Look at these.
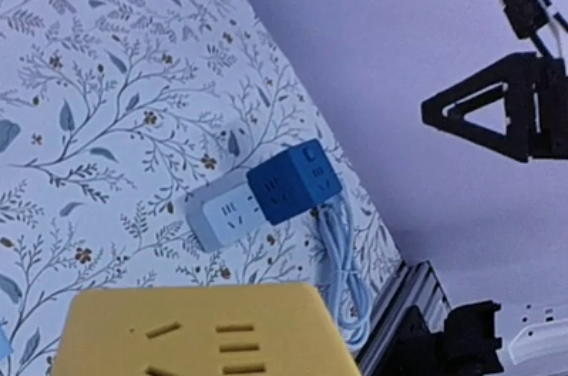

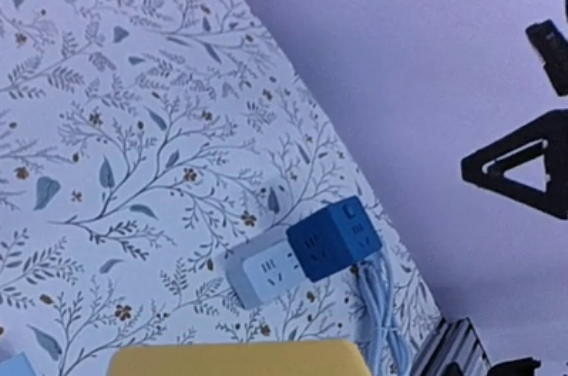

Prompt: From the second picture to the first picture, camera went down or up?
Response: Down.

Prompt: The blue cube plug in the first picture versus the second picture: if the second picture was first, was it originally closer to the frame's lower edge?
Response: Yes.

